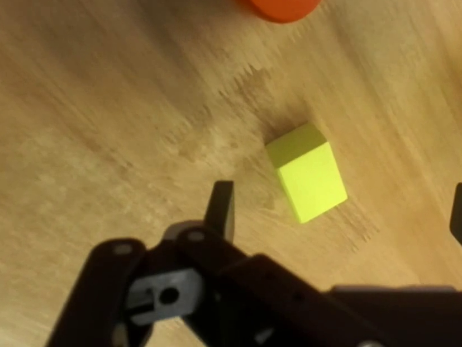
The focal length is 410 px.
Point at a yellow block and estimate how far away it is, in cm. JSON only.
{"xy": [300, 153], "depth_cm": 18.9}
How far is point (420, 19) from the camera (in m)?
0.220
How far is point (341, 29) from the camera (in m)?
0.205
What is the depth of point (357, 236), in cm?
25.2
